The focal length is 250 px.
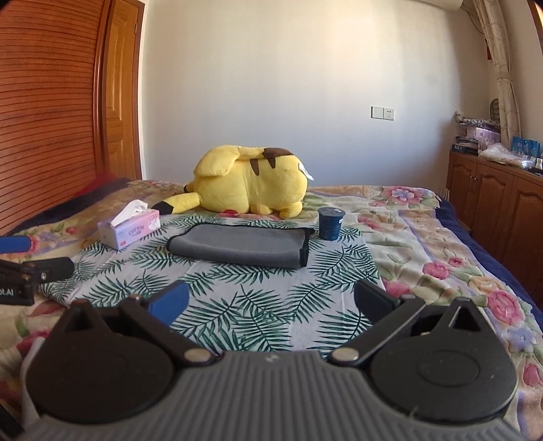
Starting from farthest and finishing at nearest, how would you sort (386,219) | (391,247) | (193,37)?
1. (193,37)
2. (386,219)
3. (391,247)

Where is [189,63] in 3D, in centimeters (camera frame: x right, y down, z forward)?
(-66.0, -125.5, 160.7)

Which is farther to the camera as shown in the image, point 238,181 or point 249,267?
point 238,181

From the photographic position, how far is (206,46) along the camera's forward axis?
1539 millimetres

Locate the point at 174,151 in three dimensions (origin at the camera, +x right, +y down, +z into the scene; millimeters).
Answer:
(-812, -591, 1903)

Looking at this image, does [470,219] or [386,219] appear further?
[470,219]

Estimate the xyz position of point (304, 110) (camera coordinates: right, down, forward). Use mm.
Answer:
(221, -798, 1639)

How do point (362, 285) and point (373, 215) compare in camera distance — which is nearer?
point (362, 285)

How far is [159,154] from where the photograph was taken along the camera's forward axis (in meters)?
1.931

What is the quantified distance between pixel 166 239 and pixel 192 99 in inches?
61.31

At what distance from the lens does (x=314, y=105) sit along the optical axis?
5.297 feet

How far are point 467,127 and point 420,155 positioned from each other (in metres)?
0.449

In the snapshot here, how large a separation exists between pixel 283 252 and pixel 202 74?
1.755m

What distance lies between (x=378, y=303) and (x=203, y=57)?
81.17 inches

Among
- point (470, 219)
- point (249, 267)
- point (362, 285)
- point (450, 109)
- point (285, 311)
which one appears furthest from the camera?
point (450, 109)

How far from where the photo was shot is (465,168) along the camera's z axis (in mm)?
1317

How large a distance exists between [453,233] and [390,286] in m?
0.423

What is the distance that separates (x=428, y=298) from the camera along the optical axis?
40.1cm

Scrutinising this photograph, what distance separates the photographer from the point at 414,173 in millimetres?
1647

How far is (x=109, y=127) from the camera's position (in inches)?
58.34

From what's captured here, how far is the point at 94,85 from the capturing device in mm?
777

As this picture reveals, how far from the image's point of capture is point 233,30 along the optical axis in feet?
4.813

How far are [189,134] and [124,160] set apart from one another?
58.2 cm
